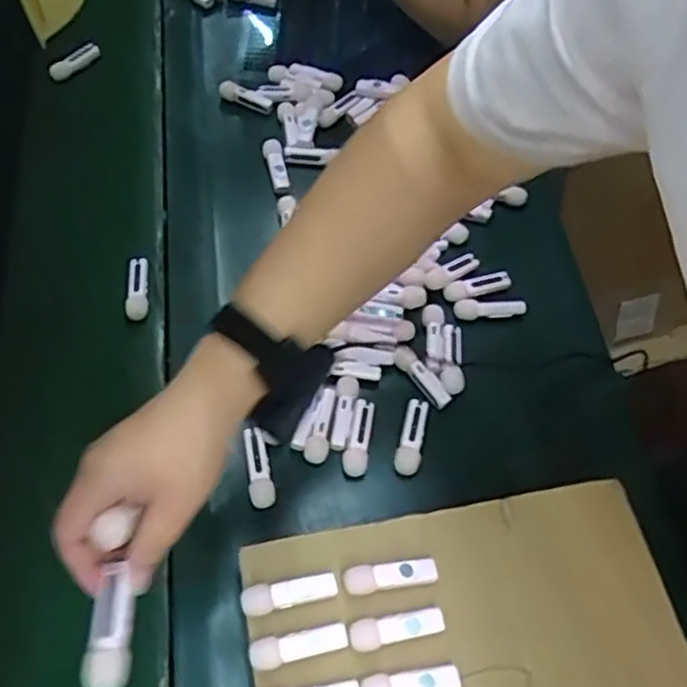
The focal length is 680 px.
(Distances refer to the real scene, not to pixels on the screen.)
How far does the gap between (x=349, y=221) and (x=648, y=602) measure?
0.362 metres

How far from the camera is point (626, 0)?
0.251 meters

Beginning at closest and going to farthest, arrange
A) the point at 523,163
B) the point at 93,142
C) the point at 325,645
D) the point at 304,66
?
1. the point at 523,163
2. the point at 325,645
3. the point at 304,66
4. the point at 93,142

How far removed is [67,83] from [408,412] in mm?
574

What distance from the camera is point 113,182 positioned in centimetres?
87.3

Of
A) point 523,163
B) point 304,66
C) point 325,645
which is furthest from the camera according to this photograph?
point 304,66

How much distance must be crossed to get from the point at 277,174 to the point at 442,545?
405 millimetres

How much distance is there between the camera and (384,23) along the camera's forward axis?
808mm

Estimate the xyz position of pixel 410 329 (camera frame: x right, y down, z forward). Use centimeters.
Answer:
(6.1, -1.4, 62.7)

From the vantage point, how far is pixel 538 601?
50.2cm

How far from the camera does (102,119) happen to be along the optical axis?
844mm

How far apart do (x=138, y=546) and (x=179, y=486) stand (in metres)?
0.039

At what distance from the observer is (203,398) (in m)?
0.386

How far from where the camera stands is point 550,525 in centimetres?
52.8

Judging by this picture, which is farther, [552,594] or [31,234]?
[31,234]

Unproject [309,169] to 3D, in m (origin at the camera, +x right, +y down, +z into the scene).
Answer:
(-0.036, -0.185, 0.711)

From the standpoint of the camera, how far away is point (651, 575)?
524 millimetres

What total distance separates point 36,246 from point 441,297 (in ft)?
1.744

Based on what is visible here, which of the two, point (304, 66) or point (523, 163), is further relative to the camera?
point (304, 66)

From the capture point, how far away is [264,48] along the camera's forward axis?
79.7 centimetres

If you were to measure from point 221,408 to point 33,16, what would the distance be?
24.5 cm

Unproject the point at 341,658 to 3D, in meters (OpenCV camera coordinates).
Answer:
(-0.002, 0.211, 0.468)
